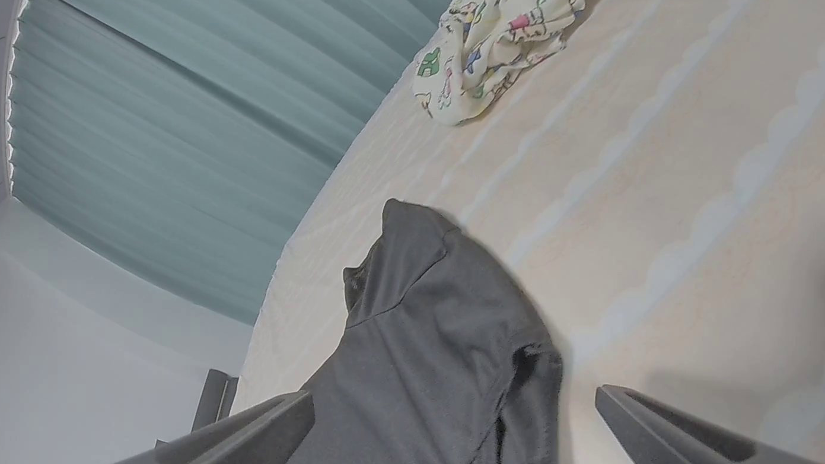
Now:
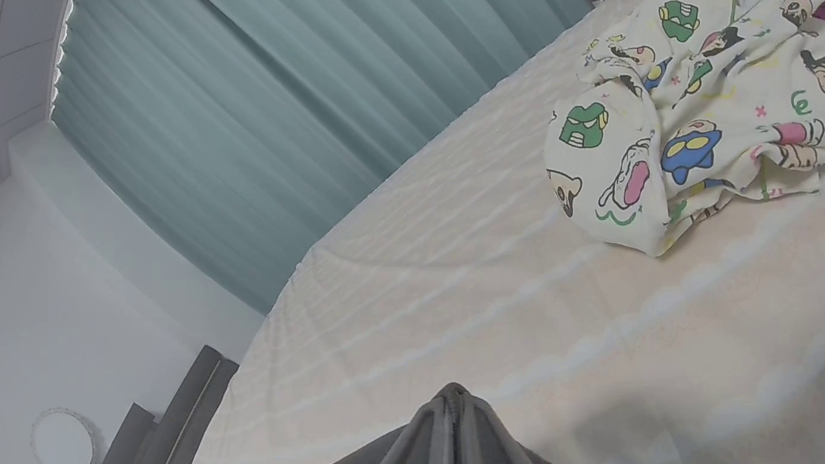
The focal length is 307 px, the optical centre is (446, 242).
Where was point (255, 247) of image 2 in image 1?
[234, 262]
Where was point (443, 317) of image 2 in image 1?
[379, 214]
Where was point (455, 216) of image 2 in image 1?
[384, 159]
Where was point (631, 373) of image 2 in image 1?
[464, 177]
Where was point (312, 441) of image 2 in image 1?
[310, 341]
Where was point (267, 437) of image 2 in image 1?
[278, 371]
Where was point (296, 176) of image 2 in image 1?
[257, 184]
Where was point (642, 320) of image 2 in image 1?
[470, 152]
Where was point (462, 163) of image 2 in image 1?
[388, 124]
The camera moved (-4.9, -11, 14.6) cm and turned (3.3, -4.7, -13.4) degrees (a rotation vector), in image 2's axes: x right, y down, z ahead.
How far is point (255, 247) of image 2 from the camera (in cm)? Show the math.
Same point in image 1: (234, 262)
Lens distortion: too large to triangulate
Estimated depth ~ 181.8 cm
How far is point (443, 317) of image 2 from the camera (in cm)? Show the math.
Same point in image 1: (379, 214)
Lens distortion: small
Without the rotation = (379, 214) rotated by (-3.3, 4.7, 13.4) degrees = (411, 220)
Shift in y = 220 - 317 = -97 px
Pixels from centre = 220 - 242 = -22 px
Depth = (focal length * move down - pixels from centre * move ahead) / shift = (307 * (-11) - (-22) * 14.6) / (-97) = (-3377 - (-321.2)) / (-97) = -3055.8 / (-97) = 31.5 cm
